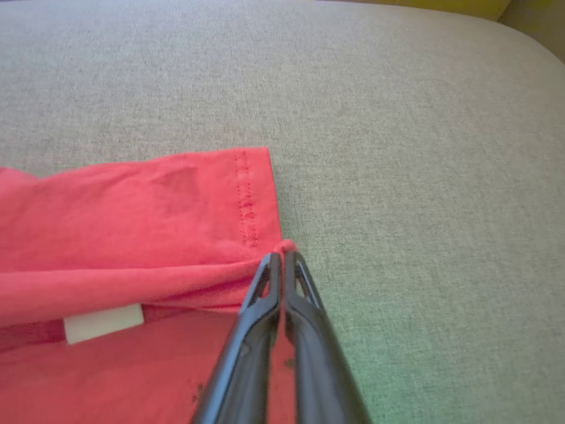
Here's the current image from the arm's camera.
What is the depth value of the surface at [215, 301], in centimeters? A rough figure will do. Around 12 cm.
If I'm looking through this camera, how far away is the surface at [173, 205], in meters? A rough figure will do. 0.13 m from the camera.
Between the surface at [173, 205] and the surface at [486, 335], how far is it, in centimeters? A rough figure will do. It comes to 16 cm.
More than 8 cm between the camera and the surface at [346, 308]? yep
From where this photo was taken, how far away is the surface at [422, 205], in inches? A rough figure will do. About 6 in.
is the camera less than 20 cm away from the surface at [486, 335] yep
